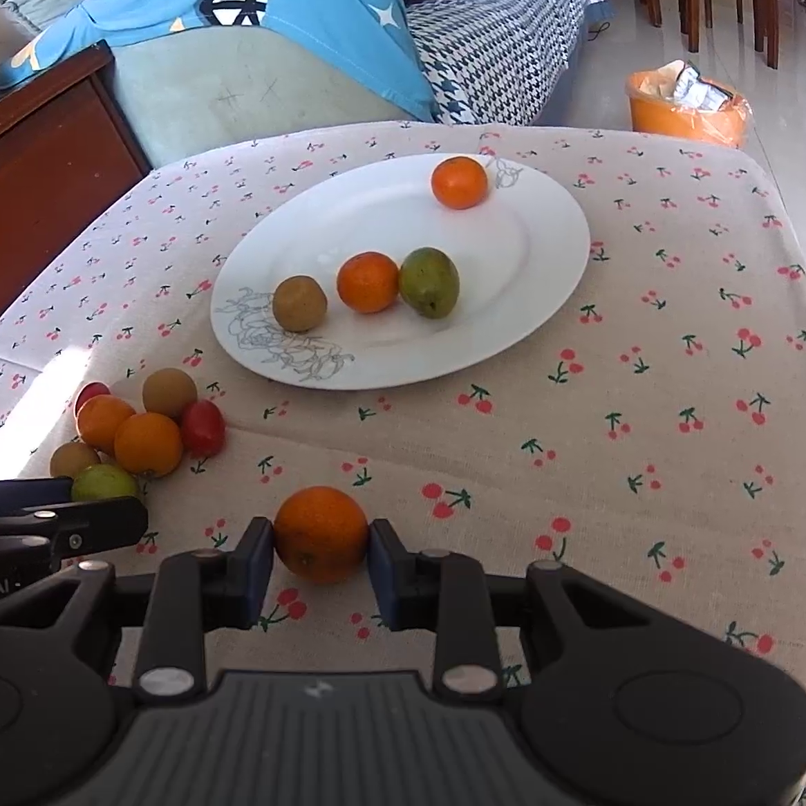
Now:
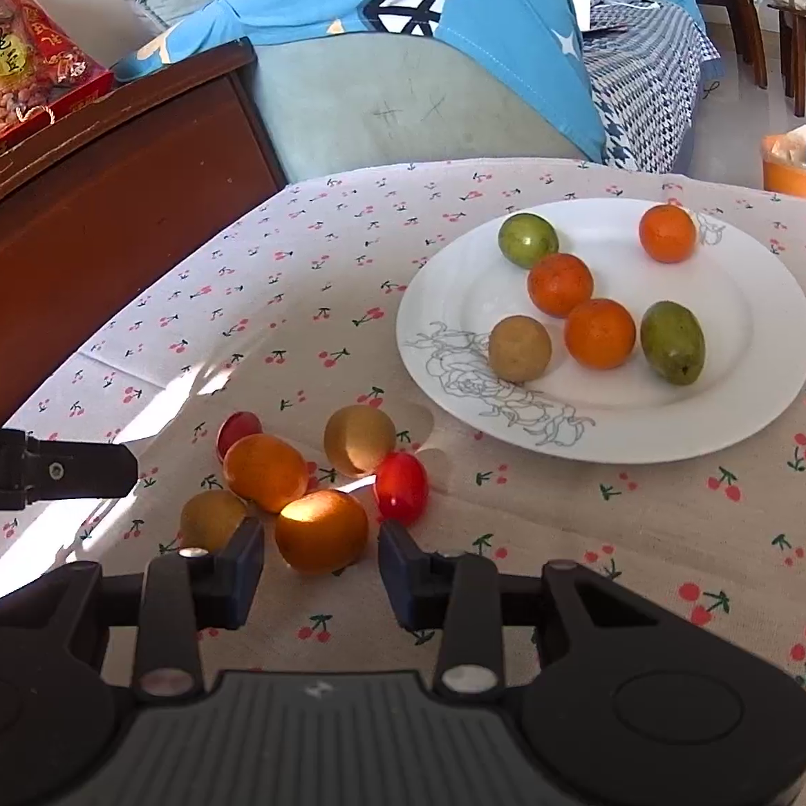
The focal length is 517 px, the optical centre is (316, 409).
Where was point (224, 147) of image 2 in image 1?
[88, 145]
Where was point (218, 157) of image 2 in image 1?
[83, 155]
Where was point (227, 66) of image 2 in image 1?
[87, 70]
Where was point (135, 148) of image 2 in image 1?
[7, 160]
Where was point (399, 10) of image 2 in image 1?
[230, 4]
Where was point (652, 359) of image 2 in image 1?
[407, 299]
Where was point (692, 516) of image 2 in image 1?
[441, 428]
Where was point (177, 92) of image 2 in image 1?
[40, 103]
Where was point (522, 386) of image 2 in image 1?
[304, 334]
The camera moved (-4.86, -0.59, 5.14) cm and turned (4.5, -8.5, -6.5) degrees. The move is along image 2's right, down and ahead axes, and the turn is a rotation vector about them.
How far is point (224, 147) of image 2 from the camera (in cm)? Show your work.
Same point in image 1: (88, 145)
Lens distortion: too large to triangulate
Depth by eye: about 45.5 cm
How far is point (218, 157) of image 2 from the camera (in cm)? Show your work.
Same point in image 1: (83, 155)
Lens distortion: too large to triangulate
Depth by eye: about 45.5 cm
